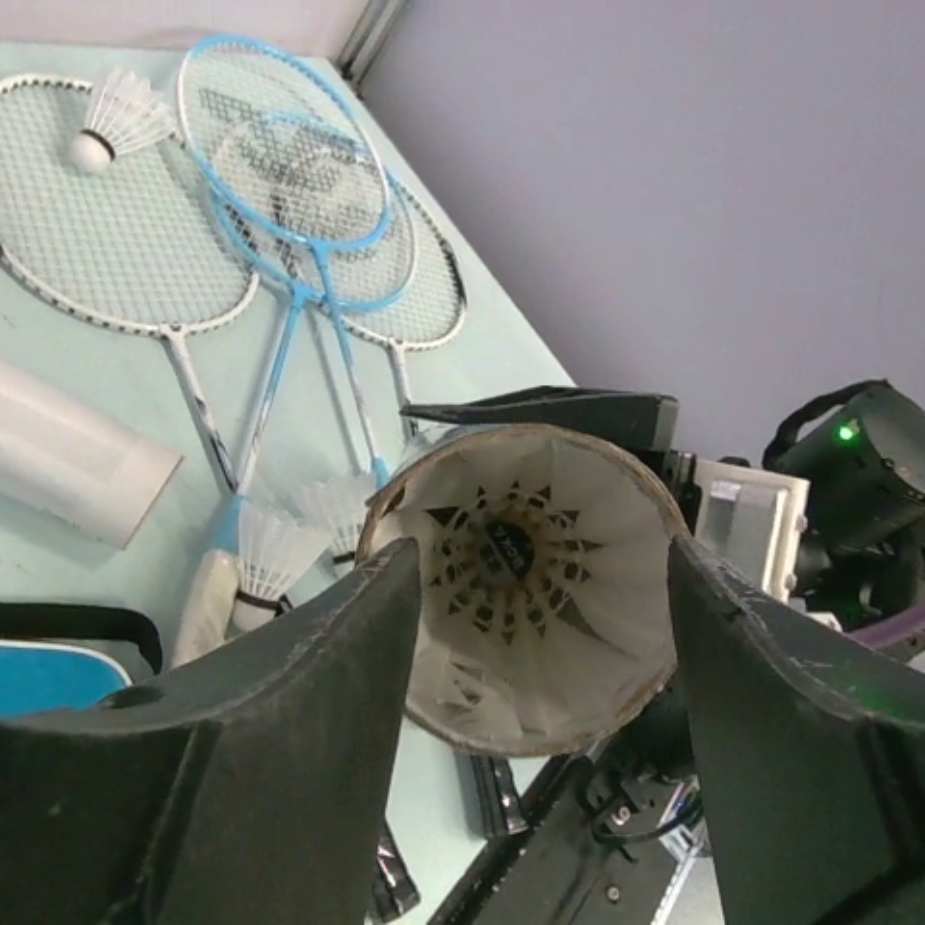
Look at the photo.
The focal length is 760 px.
For the fingertips to be even with the white tube seen at <4, 428>, the arm must advance 0.19 m.
The approach-axis offset between the TCP and the white feather shuttlecock seen at <334, 505> is 0.23 m.
Compared with the fingertips, the white feather shuttlecock seen at <334, 505> sits off to the side by 0.14 m to the left.
